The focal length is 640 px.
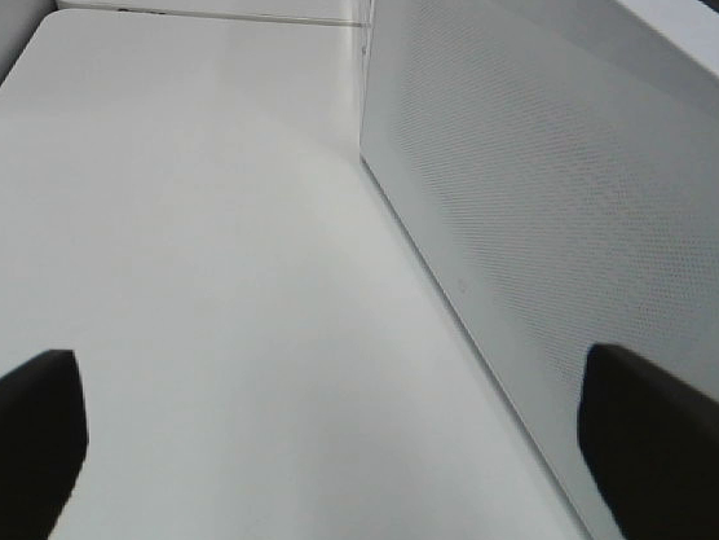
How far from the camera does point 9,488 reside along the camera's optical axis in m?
0.095

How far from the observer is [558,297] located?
0.328 m

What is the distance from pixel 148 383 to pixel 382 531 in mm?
165

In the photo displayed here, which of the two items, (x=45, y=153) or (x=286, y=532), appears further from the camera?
(x=45, y=153)

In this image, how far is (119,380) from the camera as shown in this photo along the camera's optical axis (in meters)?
0.401

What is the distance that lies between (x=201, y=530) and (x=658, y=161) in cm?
28.6

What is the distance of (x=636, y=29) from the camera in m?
0.236

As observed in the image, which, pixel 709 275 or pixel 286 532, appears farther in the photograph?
pixel 286 532

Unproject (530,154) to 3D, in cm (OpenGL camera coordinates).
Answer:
(8.5, 5.7, -31.8)

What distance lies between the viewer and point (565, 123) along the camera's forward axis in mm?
287

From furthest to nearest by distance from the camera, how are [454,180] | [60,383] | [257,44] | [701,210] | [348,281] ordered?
[257,44], [348,281], [454,180], [701,210], [60,383]

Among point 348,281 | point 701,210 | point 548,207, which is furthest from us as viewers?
point 348,281

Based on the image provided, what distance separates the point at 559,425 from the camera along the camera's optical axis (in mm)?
369

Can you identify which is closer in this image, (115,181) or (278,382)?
(278,382)

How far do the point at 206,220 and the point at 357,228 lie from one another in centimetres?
11.7

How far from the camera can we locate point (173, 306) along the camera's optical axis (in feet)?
1.435

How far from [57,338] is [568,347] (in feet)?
1.030

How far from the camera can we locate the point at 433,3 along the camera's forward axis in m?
0.367

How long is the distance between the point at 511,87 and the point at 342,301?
193mm

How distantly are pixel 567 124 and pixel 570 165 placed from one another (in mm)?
18

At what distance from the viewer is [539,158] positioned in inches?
12.26

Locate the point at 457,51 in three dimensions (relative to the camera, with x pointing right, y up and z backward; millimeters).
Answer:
(55, 124, -357)

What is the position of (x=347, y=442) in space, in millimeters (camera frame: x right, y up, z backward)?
(-7, -101, -385)
